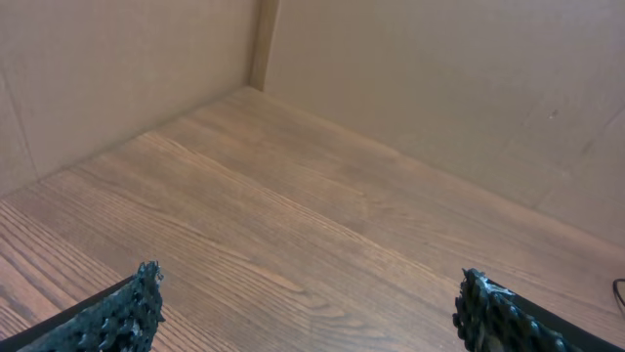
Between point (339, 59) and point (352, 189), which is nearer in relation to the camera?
point (352, 189)

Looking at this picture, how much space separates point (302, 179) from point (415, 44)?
0.42 meters

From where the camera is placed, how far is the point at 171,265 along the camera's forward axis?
1.481 ft

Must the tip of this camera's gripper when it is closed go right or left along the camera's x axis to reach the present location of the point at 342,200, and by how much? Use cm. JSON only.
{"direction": "right", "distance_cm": 6.0}

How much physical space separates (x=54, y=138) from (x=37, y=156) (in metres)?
0.04

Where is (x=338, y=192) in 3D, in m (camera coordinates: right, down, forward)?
(0.053, 0.032, 0.673)

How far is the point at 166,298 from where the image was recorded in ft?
1.35

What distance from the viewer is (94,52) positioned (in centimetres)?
51.2

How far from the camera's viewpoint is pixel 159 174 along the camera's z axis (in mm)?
589

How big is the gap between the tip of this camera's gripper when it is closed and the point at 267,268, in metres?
0.41

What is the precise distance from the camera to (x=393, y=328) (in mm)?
457

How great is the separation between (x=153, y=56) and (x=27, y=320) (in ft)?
1.59

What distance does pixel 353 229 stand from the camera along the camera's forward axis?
595mm

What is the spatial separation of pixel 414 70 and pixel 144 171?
640 mm

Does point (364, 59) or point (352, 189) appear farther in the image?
point (364, 59)

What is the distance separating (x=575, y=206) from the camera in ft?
2.53

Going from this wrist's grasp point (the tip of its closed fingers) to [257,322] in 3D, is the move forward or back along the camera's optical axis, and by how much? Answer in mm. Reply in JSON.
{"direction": "forward", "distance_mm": 323}

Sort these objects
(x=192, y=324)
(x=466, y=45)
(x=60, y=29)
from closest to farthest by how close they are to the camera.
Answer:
1. (x=192, y=324)
2. (x=60, y=29)
3. (x=466, y=45)

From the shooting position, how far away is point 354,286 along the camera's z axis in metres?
0.50

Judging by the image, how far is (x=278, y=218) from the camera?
57.3 centimetres

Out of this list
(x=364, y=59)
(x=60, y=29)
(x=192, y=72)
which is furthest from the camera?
(x=364, y=59)

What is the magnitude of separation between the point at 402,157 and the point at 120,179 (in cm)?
65.4

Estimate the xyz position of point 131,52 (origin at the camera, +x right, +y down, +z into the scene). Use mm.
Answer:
(-333, -227, 575)

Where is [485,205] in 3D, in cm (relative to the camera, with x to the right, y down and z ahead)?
(41.9, 7.0, 76.8)

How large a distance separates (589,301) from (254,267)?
2.053 ft

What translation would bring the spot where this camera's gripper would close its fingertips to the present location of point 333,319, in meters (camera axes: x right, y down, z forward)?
(0.029, 0.167, 0.351)
